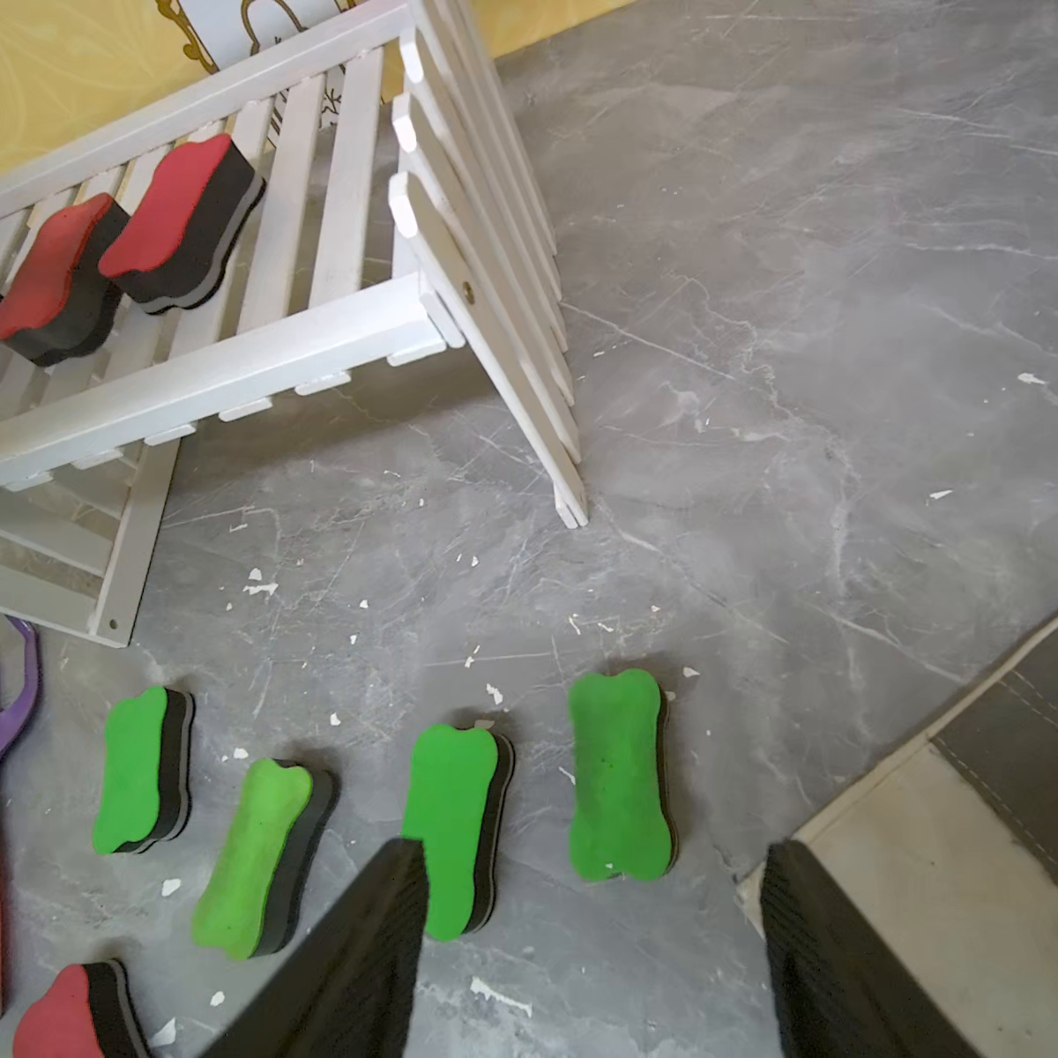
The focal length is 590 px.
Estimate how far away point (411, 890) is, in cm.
9.0
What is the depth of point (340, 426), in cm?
37.7
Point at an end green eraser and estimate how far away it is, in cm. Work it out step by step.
Location: (144, 791)
Edge pixels: (105, 767), (187, 777)
Size in pixels = sqrt((187 - 105)**2 + (777 - 767)**2) = 83 px
Actual size ~ 4.2 cm
Distance = focal length * actual size / size in pixels = 590 * 4.2 / 83 = 29.9 cm
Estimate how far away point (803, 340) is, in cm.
31.0
